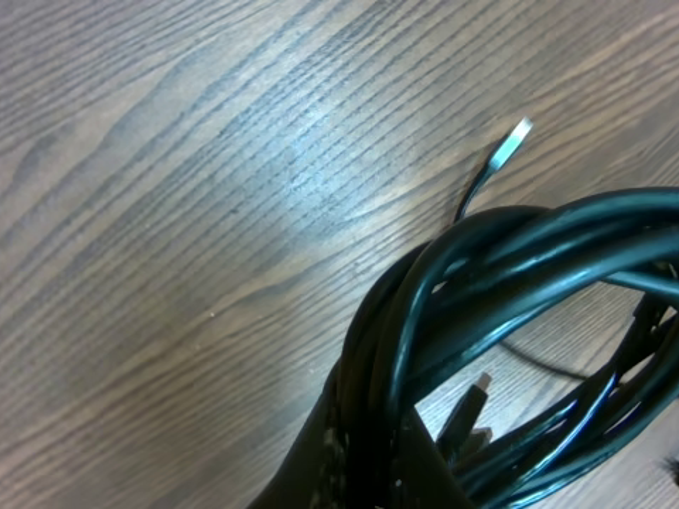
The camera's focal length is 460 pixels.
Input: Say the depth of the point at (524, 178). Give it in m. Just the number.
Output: 0.285
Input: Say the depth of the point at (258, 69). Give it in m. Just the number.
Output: 0.257
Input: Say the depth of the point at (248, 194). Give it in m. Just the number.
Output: 0.260
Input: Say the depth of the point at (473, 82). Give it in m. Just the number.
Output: 0.276
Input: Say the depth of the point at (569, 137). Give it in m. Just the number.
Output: 0.288
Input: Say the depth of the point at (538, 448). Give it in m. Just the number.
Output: 0.115
